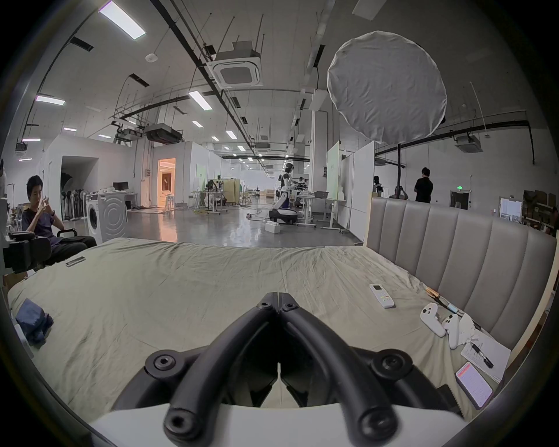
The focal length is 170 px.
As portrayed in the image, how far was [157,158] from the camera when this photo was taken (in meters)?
5.888

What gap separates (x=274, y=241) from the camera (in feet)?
9.285

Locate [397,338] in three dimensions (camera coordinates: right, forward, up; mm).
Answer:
(318, 297, -309)

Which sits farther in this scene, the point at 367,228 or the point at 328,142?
the point at 328,142

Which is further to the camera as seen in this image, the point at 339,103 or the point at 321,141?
the point at 321,141

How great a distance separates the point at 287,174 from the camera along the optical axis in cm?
398.4

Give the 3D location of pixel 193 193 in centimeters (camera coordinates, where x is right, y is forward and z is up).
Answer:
(-365.7, 637.1, 128.4)

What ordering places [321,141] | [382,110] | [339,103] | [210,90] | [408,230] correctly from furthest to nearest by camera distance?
[321,141], [210,90], [339,103], [382,110], [408,230]

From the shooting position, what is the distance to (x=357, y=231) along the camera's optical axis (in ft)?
9.631

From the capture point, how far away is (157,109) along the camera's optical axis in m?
4.689

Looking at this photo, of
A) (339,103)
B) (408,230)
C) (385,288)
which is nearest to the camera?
(385,288)

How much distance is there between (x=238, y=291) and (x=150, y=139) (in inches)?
310.86

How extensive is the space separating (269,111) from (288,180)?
4538 mm

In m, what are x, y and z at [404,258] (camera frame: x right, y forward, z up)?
(0.629, 0.668, -0.177)

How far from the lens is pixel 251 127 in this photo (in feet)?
23.228

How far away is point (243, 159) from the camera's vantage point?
273.05 inches

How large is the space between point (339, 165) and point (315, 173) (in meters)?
1.960

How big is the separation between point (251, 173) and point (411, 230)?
278.05 inches

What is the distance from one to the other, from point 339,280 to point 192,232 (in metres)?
3.314

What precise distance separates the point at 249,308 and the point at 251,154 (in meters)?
7.778

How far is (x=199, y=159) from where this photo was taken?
665.1cm

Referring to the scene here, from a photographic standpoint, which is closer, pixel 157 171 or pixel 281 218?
pixel 281 218

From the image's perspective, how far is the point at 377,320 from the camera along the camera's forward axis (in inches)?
15.17
